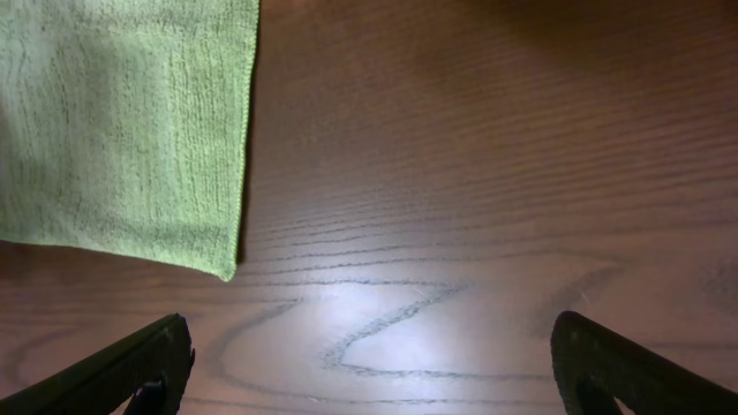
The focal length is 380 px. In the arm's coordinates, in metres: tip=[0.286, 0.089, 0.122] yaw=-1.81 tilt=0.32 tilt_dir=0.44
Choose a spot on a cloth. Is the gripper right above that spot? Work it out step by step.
Cloth: pixel (127, 69)
Going straight down, the gripper lands at: (413, 225)
Error right in the picture ≈ -0.188 m
Error up in the picture ≈ 0.095 m
Picture right, in the arm's axes = (cos(yaw), sin(yaw)) = (cos(-1.81), sin(-1.81)) = (-0.237, -0.972)
Picture up, in the arm's axes = (-sin(yaw), cos(yaw)) = (0.972, -0.237)
Move = error right · picture right + error up · picture up = -0.188 · (-0.237, -0.972) + 0.095 · (0.972, -0.237) = (0.137, 0.160) m
Target = tip + move = (0.286, 0.089) + (0.137, 0.160) = (0.423, 0.249) m
Distance to move = √(0.137² + 0.160²) = 0.211 m
Lined up (within 0.02 m)? 0.211 ≥ 0.02, so no
